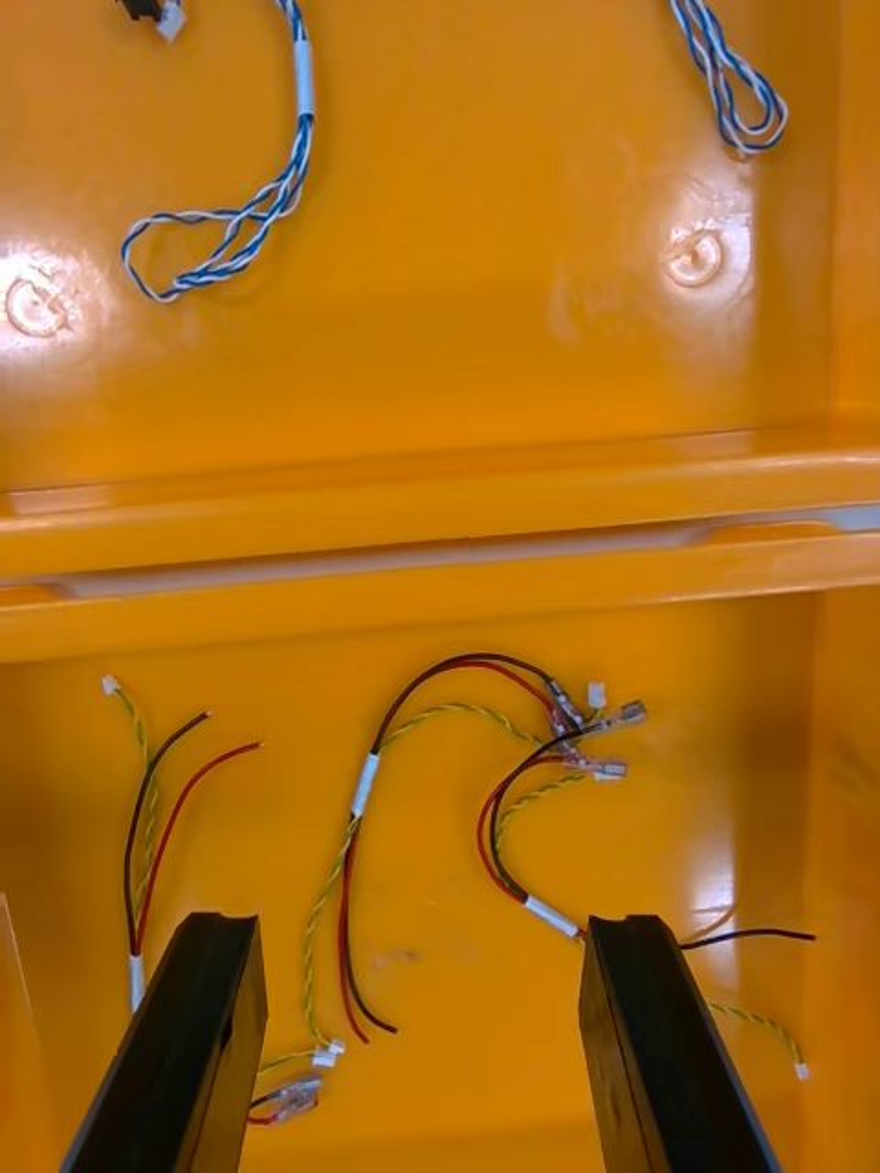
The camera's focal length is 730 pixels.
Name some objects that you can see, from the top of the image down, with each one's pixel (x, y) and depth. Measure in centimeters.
blue white twisted cable: [703, 30], 21.1 cm
blue white twisted cable: [250, 226], 21.9 cm
orange plastic bin: [523, 279], 22.7 cm
orange plastic bin: [748, 798], 26.7 cm

